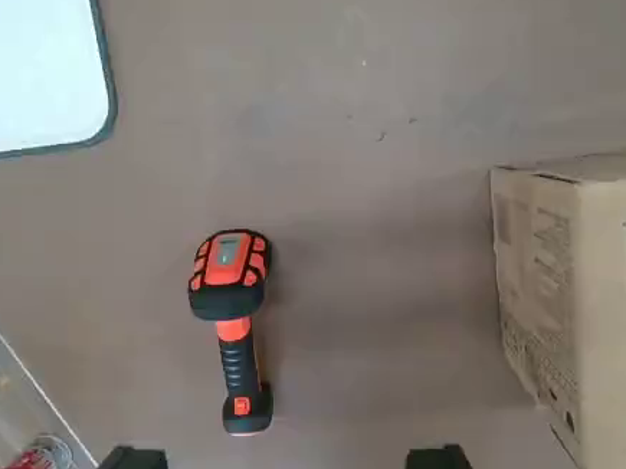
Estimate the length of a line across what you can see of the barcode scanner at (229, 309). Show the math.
Real size: about 20.0 cm
Opposite edges: (229, 230), (231, 433)
Size in the image = sqrt((231 - 229)^2 + (433 - 230)^2) = 203 px
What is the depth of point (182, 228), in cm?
57.6
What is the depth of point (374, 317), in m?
0.587
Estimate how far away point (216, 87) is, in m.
0.540
